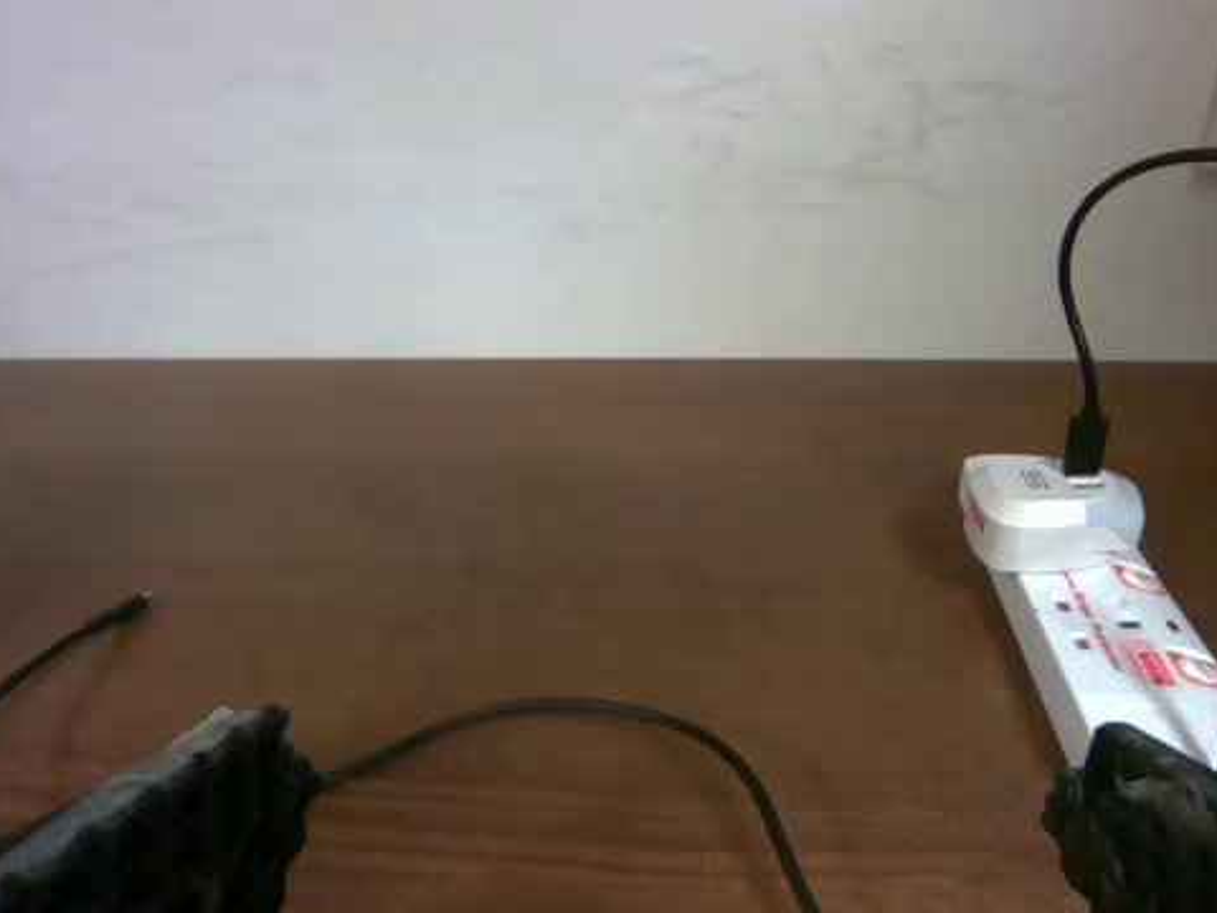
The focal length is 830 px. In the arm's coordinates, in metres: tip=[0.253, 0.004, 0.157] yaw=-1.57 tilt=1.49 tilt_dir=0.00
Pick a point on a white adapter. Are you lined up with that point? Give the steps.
White adapter: at (1119, 658)
Going straight down, the gripper lands: below the image
Gap right in the image ≈ 0.159 m
Gap up in the image ≈ 0.169 m
Image right, in the arm's axes = (cos(yaw), sin(yaw)) = (cos(-1.57), sin(-1.57)) = (0.001, -1.000)
Image up, in the arm's axes = (-sin(yaw), cos(yaw)) = (1.000, 0.001)
Move = gap right × image right + gap up × image up = 0.159 × (0.001, -1.000) + 0.169 × (1.000, 0.001) = (0.169, -0.159) m
Goal = tip + move = (0.253, 0.004) + (0.169, -0.159) = (0.422, -0.155) m
Distance to move = √(0.169² + (-0.159)²) = 0.232 m
Lined up (within 0.02 m)? 0.232 ≥ 0.02, so no
